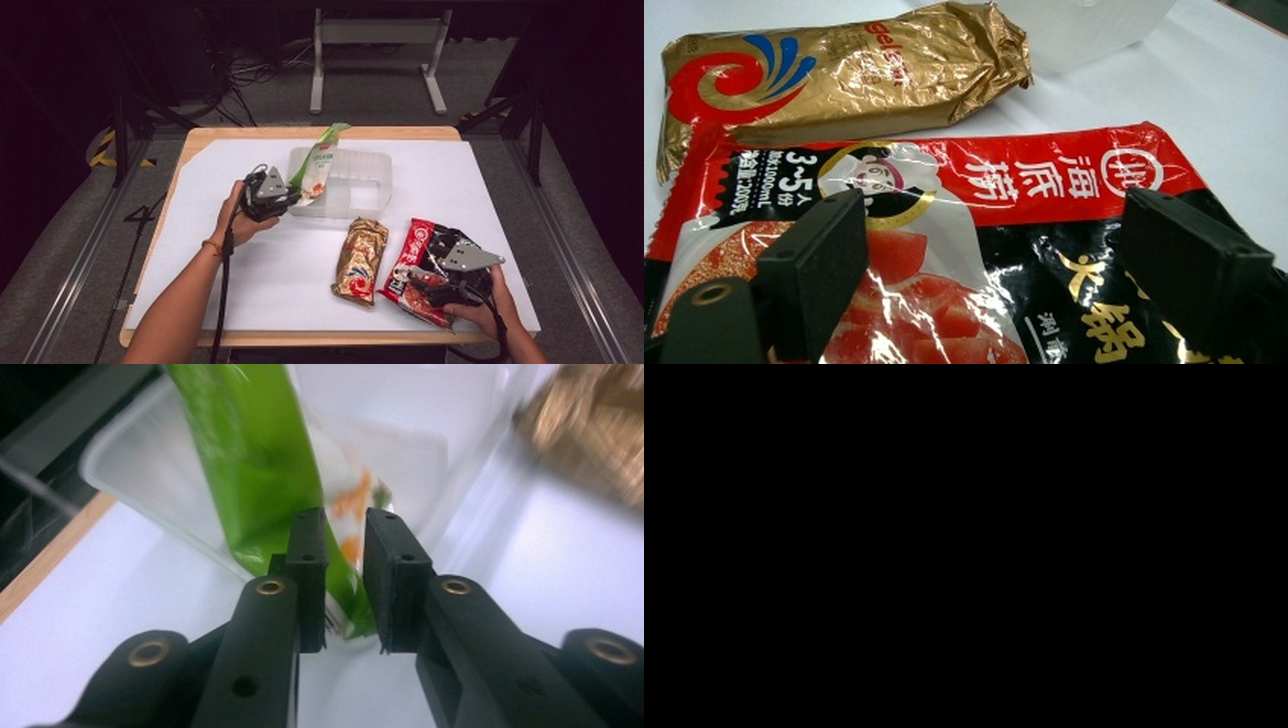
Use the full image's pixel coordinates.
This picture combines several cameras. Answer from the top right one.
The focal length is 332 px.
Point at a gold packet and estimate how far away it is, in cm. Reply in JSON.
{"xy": [833, 68], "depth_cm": 15.3}
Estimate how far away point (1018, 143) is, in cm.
13.9
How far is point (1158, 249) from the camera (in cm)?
7.8
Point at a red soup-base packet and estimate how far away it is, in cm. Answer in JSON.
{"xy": [1009, 228], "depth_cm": 11.8}
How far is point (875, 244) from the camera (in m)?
0.103
